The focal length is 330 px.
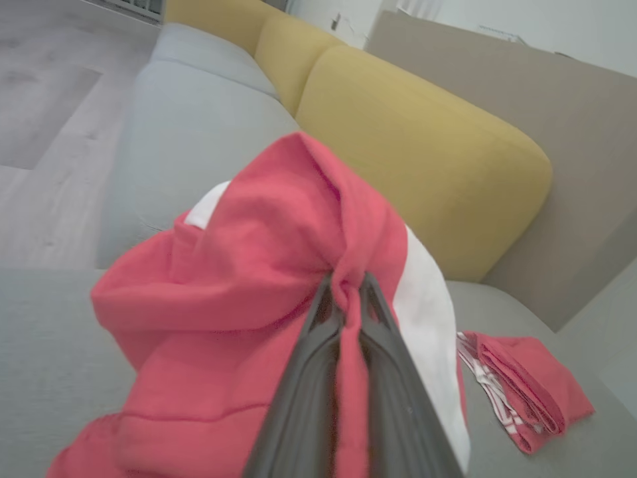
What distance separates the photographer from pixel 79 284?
0.354 metres

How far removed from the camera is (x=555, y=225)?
76.2 centimetres

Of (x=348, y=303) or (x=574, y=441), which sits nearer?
(x=348, y=303)

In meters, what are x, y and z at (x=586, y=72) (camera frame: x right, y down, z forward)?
(0.665, -0.417, 0.743)

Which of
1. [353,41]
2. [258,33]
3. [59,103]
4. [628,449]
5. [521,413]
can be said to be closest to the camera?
[521,413]

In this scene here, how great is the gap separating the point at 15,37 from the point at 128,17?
1.406 meters

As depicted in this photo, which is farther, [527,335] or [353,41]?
[353,41]

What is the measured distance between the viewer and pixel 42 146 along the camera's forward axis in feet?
3.844

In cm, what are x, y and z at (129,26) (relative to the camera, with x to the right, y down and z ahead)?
(-169.3, -190.2, 304.7)

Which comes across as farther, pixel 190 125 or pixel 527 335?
pixel 190 125

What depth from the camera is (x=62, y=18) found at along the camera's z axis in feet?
8.518

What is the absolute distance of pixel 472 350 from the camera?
433 millimetres

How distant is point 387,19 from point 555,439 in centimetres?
180.8

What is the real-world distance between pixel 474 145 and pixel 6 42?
2.450m

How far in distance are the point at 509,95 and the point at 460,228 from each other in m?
0.526

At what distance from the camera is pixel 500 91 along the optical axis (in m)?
0.964

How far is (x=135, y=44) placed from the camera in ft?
9.053

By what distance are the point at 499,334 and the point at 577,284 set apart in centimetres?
41.1

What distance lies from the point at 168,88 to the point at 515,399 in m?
1.140

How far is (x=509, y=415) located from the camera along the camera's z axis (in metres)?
0.371

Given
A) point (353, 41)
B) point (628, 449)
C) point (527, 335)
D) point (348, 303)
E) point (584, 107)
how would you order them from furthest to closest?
point (353, 41) > point (584, 107) > point (527, 335) > point (628, 449) > point (348, 303)

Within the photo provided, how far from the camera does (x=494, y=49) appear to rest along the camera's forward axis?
100.5cm

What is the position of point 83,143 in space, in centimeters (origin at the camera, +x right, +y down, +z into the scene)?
(-88.3, -36.2, 129.2)
